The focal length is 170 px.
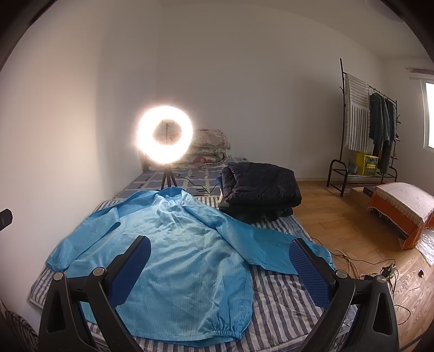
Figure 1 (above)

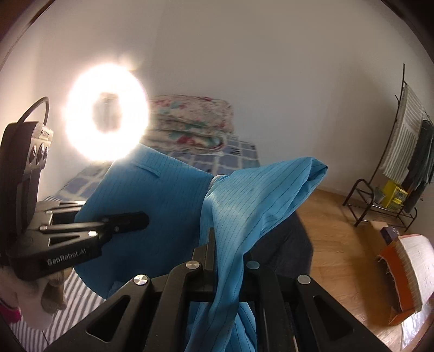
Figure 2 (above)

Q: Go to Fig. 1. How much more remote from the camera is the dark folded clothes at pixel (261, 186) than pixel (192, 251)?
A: 15.1 cm
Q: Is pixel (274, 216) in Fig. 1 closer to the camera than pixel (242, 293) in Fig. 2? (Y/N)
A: N
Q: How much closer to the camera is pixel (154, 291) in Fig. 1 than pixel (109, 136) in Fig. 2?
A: 7.6 cm
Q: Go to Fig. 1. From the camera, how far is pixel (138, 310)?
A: 26.4 cm
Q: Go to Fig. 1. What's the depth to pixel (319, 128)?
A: 179.1 cm
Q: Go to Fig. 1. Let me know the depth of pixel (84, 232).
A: 48.4 cm
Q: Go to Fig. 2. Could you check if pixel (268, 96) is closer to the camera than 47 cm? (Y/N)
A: N
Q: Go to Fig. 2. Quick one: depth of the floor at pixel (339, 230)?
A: 107.2 cm
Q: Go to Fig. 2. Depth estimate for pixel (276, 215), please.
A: 8.6 cm
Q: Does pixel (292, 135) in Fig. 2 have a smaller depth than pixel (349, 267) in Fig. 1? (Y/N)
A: N
